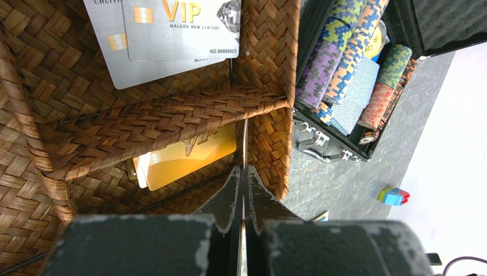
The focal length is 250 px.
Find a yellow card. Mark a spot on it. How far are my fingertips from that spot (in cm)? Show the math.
Where the fingertips would meet: at (244, 169), depth ~ 14.9 cm
Yellow card: at (163, 165), depth ~ 19.1 cm
Ahead = object depth - fingertip depth = 19.1 - 14.9 = 4.2 cm
Right of the fingertips ~ -6.3 cm
Down from the fingertips ~ 0.2 cm
Distance = sqrt(ahead**2 + right**2 + down**2) = sqrt(4.2**2 + (-6.3)**2 + 0.2**2) = 7.6 cm
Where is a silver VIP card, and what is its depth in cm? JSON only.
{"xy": [178, 30], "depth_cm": 16.5}
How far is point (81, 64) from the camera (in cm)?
15.8
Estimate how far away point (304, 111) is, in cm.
27.3
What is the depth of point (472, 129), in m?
0.751
